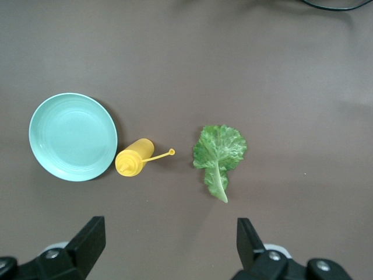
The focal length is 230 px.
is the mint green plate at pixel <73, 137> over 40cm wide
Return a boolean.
false

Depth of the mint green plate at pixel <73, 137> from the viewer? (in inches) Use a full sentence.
The mint green plate at pixel <73, 137> is at a depth of 20.4in.

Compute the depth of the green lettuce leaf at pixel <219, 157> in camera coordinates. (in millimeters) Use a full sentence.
Looking through the camera, the green lettuce leaf at pixel <219, 157> is about 506mm away.

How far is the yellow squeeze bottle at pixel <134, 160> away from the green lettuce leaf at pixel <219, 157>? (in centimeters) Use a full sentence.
The green lettuce leaf at pixel <219, 157> lies at a distance from the yellow squeeze bottle at pixel <134, 160> of about 20.4cm.

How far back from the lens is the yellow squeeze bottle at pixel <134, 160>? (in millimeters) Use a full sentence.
The depth of the yellow squeeze bottle at pixel <134, 160> is 380mm.

